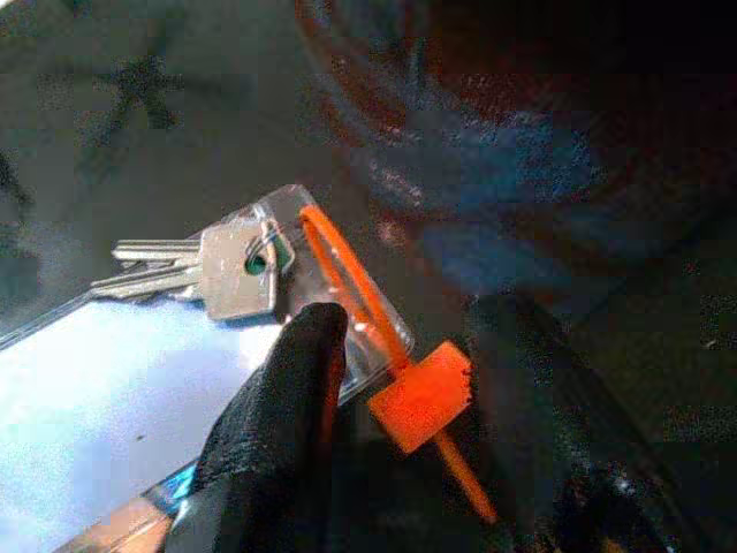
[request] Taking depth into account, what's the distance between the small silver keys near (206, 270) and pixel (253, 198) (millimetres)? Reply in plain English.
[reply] 34 mm or so.
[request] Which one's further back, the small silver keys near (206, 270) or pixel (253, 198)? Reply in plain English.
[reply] It's pixel (253, 198).
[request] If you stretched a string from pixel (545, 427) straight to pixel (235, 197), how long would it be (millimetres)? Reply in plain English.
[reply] Best guess: 116 mm.
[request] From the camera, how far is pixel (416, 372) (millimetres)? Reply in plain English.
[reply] 107 mm, roughly.
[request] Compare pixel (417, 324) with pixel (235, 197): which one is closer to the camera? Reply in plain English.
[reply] Pixel (417, 324), it seems.
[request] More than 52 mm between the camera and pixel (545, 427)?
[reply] Yes
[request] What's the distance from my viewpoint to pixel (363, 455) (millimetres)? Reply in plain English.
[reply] 107 mm or so.
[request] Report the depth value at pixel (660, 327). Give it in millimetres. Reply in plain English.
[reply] 121 mm or so.
